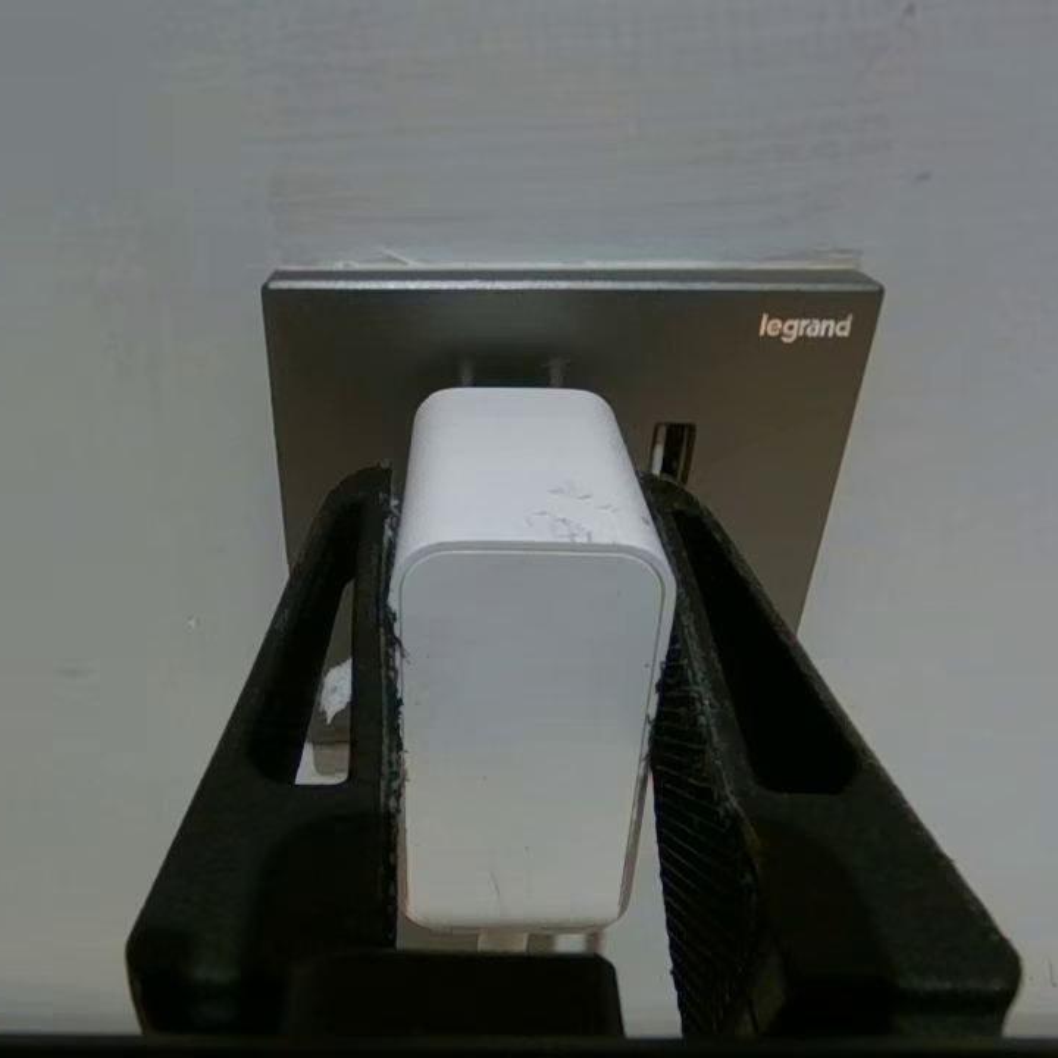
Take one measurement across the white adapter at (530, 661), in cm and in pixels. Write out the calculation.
Real size ≈ 2.8 cm
Edges: (400, 661), (661, 661)
Apparent size = 661 − 400 = 261 px
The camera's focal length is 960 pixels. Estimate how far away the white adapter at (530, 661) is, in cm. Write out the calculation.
Depth = focal length × real size ÷ apparent size = 960 × 2.8 ÷ 261 = 10.3 cm
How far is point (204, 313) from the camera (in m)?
0.16
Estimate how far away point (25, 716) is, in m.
0.20
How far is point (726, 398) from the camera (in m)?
0.15
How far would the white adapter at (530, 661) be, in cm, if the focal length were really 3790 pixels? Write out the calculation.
Depth = focal length × real size ÷ apparent size = 3790 × 2.8 ÷ 261 = 40.7 cm
